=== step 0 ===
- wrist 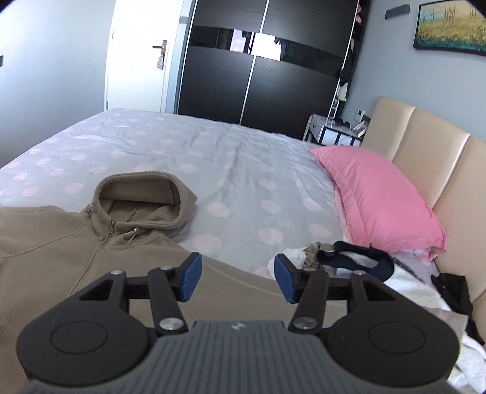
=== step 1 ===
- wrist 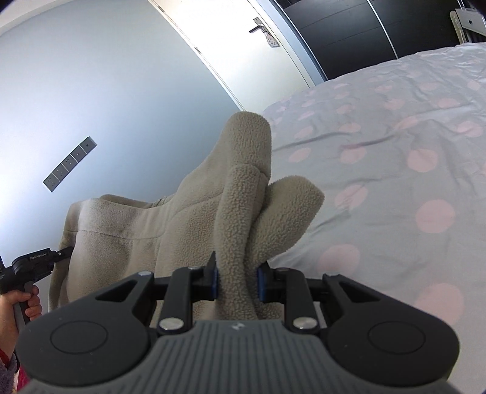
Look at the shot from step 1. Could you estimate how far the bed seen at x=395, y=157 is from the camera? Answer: The depth of the bed seen at x=395, y=157 is 40 cm.
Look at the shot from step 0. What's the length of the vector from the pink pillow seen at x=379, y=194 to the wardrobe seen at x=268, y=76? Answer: Measured in 3D, the distance from the pink pillow seen at x=379, y=194 to the wardrobe seen at x=268, y=76 is 186 cm.
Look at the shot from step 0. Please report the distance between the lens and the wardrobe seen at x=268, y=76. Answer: From where the picture was taken, the wardrobe seen at x=268, y=76 is about 207 cm away.
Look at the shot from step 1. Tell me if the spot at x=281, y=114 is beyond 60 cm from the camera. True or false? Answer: true
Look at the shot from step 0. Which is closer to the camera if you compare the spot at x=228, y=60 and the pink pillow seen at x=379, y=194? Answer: Comparing how far the spot at x=228, y=60 and the pink pillow seen at x=379, y=194 are from the camera, the nearer is the pink pillow seen at x=379, y=194.
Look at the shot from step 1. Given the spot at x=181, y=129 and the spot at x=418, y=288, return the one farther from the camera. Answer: Of the spot at x=181, y=129 and the spot at x=418, y=288, the one with the larger depth is the spot at x=181, y=129.
